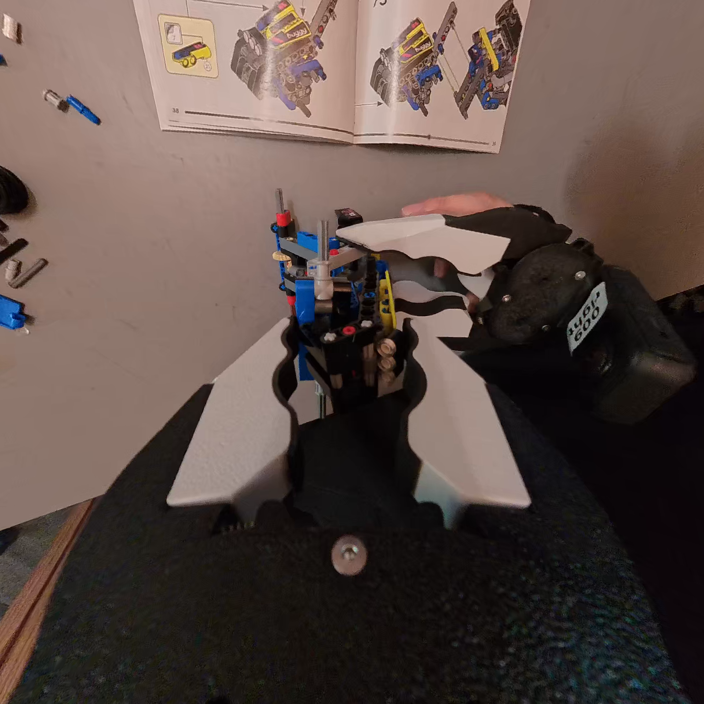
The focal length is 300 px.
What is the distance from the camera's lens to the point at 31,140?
19.1cm

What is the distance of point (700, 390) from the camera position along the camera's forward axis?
0.740 feet

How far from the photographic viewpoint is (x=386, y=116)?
0.215 metres

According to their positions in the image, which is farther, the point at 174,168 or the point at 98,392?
the point at 98,392

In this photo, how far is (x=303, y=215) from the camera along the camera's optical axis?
0.810 ft

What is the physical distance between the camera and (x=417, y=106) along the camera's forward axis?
213mm

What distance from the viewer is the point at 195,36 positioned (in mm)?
182

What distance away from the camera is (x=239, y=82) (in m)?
0.193

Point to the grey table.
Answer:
[152,228]

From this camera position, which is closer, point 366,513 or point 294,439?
point 294,439

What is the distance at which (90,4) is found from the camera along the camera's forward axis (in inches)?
6.74

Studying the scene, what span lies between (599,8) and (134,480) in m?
0.406

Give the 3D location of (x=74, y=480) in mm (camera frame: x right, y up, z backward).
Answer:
(-295, -136, -314)

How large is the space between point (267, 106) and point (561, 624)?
273mm

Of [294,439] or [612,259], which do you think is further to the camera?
[612,259]

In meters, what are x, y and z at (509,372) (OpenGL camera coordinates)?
(0.173, -0.023, -0.324)

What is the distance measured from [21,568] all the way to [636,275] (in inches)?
85.41

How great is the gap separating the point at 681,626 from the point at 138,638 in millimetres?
250
